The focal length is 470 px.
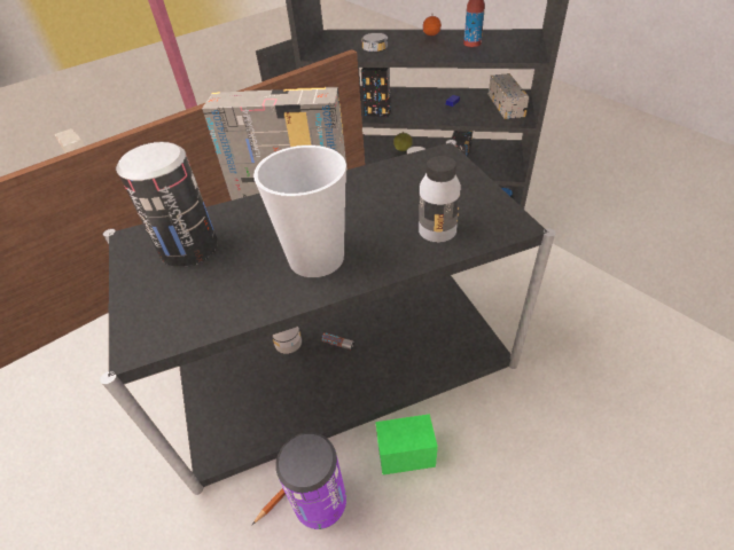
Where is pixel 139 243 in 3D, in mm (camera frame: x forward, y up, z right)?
(563, 38, -272)

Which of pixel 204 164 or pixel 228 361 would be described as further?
pixel 204 164

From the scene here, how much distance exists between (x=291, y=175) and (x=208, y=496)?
42.3 cm

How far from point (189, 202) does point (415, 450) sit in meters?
0.39

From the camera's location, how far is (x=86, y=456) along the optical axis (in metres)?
0.65

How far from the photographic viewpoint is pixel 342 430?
0.65 meters

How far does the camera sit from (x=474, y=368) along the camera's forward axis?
69.6 cm

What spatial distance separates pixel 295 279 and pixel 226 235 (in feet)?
0.40

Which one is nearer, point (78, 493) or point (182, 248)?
point (182, 248)

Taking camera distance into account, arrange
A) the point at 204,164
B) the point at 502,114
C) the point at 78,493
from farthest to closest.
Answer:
the point at 502,114, the point at 204,164, the point at 78,493

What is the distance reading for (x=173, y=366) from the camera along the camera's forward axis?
44.9cm

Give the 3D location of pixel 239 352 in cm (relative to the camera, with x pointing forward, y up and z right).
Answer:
(74.3, -12.2, -20.1)

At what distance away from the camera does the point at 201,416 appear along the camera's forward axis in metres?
0.67

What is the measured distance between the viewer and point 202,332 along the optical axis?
1.502ft

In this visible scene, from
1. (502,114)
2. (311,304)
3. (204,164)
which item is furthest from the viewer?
(502,114)

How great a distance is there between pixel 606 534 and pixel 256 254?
0.52 meters

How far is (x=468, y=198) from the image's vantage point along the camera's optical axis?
1.922ft

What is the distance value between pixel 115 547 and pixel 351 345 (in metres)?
0.39

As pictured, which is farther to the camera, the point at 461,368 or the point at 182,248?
the point at 461,368

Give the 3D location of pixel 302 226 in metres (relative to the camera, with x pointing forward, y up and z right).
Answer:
(0.443, 0.046, -0.061)

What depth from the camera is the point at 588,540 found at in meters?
0.54

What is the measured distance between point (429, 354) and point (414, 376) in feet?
0.15

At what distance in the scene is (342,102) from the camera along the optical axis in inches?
44.92
